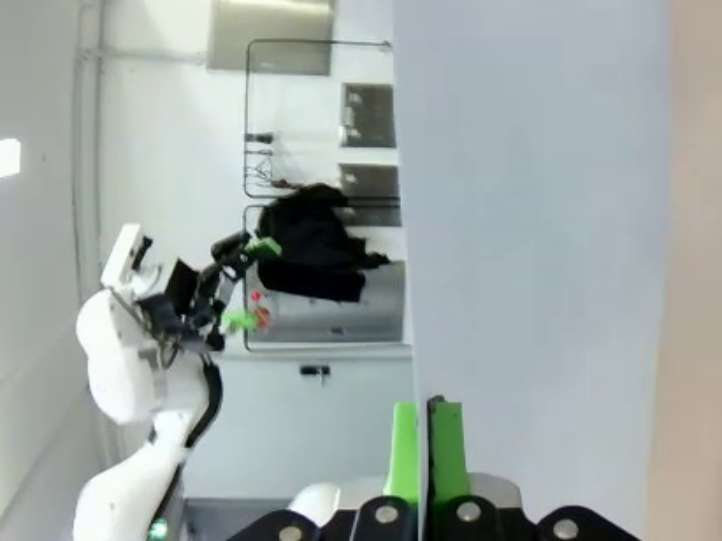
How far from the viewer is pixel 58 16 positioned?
3.362 m

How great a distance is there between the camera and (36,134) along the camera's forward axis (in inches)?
128.84

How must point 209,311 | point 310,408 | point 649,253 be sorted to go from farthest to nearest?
point 310,408, point 209,311, point 649,253

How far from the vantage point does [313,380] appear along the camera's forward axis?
473.1 cm

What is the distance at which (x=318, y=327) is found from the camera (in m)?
4.760

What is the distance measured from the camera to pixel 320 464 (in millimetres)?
4862

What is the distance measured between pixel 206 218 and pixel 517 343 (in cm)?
441.1

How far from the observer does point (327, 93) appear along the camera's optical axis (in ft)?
13.842

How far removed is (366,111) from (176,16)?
151.3 cm

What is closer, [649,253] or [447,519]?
[447,519]

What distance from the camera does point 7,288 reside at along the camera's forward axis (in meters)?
3.005

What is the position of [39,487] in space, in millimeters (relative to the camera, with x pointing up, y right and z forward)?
(-1256, -1895, 3228)

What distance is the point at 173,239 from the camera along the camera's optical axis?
4.439 metres

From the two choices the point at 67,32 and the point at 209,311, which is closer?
the point at 209,311

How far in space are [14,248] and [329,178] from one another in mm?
2160

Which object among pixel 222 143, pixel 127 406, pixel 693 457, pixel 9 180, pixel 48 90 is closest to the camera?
pixel 693 457

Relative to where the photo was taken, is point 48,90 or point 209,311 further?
point 48,90

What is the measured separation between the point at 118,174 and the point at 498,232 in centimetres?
456.5

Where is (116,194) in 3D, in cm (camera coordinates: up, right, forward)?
(53.7, -177.4, 434.0)

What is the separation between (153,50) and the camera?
411.3 cm

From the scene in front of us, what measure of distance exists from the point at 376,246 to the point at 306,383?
117.8 cm

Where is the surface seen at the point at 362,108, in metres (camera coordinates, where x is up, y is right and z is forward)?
(1.109, 0.001, 4.243)

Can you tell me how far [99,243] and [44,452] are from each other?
1.641 meters
